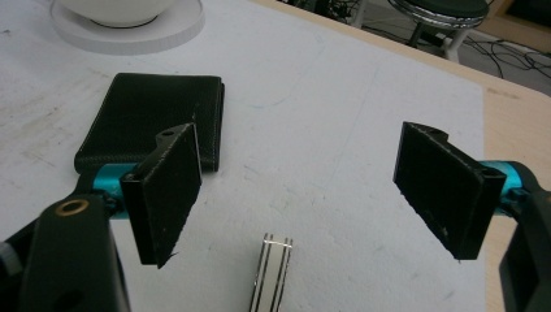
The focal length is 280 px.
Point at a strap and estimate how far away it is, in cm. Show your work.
Pixel: (273, 273)
Endpoints: (257, 272), (285, 277)
Size in the image = √((285 - 257)² + (277 - 272)²) = 28 px
Physical size ≈ 1.6 cm
Depth = focal length × physical size / size in the image = 280 × 1.6 / 28 = 16.0 cm
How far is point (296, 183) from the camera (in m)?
0.22
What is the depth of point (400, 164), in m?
0.11
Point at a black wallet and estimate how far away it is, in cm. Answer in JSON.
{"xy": [148, 120], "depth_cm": 22.0}
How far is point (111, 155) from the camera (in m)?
0.20
